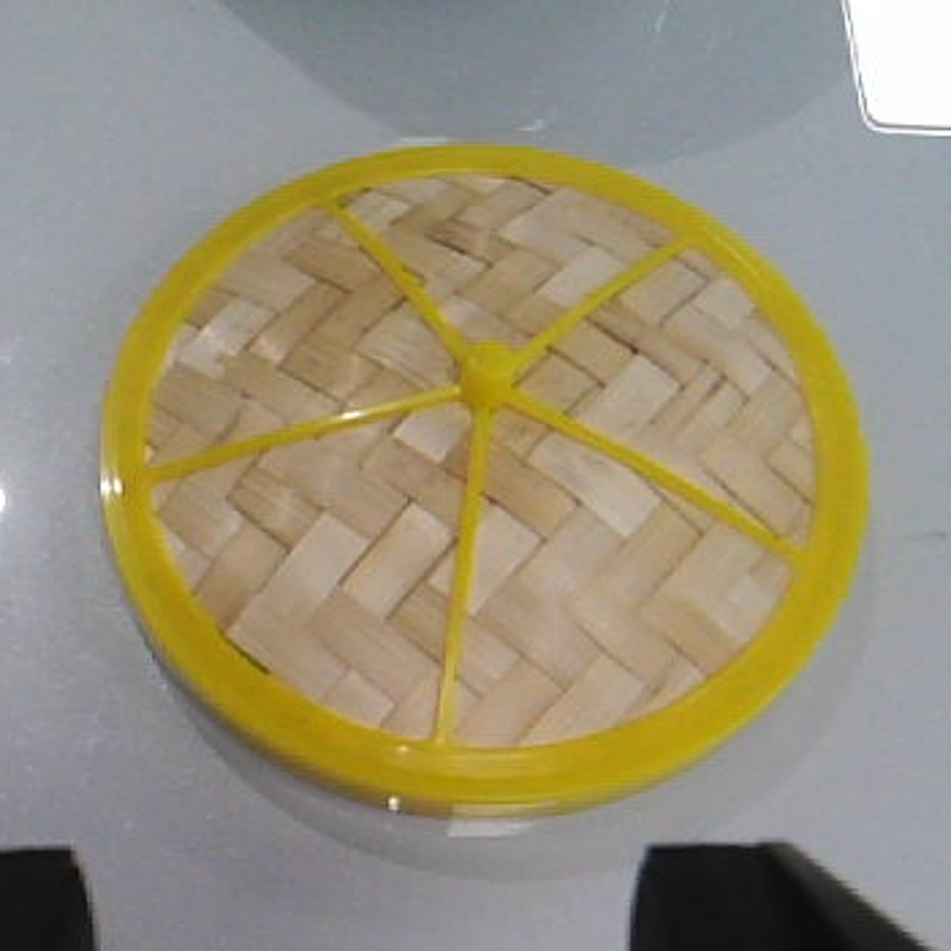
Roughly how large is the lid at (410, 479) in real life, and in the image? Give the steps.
Real size ≈ 21.6 cm
Endpoints: (104, 479), (865, 479)
Size in pixels = 865 − 104 = 761 px
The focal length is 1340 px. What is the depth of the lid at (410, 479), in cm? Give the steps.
Depth = focal length × real size / size in pixels = 1340 × 21.6 / 761 = 38.0 cm
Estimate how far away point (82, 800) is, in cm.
35.7
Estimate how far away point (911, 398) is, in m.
0.419
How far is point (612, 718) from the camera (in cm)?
34.6
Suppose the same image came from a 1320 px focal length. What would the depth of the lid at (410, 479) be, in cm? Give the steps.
Depth = focal length × real size / size in pixels = 1320 × 21.6 / 761 = 37.5 cm
